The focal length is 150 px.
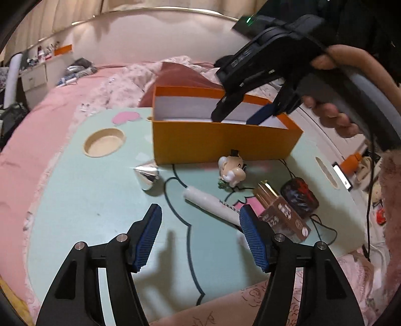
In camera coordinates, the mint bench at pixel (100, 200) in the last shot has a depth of 15.1 cm.
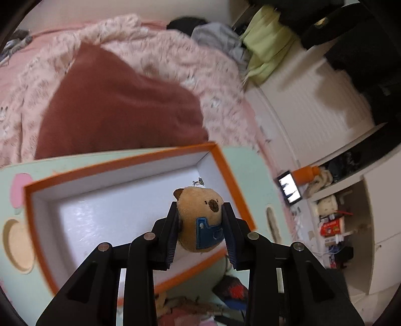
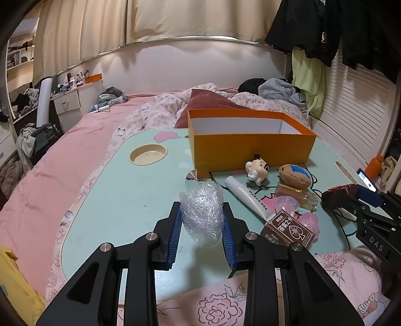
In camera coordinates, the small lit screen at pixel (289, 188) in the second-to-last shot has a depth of 59.5 cm.
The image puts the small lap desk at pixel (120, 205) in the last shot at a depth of 19.0 cm.
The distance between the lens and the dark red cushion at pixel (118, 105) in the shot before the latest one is 19.1 cm.
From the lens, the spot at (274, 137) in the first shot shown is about 20.8 cm away.
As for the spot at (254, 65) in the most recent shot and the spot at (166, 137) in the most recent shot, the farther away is the spot at (254, 65) in the most recent shot.
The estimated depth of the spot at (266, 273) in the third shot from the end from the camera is 12.4 cm.
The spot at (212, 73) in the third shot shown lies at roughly 121.1 cm from the camera.
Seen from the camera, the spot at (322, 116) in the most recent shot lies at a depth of 76.0 cm.
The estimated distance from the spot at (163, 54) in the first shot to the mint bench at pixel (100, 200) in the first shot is 134.7 cm.
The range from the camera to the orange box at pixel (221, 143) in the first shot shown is 19.1 cm.
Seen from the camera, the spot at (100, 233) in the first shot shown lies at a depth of 12.7 cm.
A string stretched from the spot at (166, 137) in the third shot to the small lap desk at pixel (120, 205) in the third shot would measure 20.5 cm.
